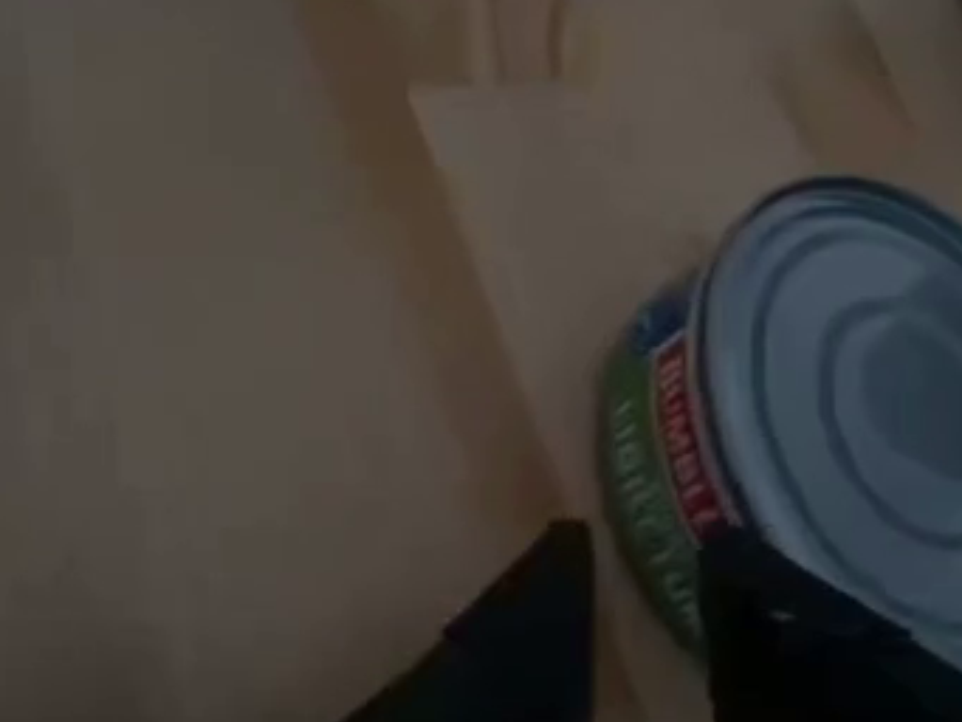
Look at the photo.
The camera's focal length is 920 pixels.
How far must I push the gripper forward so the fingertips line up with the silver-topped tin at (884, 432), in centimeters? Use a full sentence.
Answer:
The gripper's remaining advance to be level with the silver-topped tin at (884, 432) is 3.1 centimeters.
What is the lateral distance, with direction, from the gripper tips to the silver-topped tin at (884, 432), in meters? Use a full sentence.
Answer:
The sideways correction needed to align the end effector with the silver-topped tin at (884, 432) is 0.036 meters right.
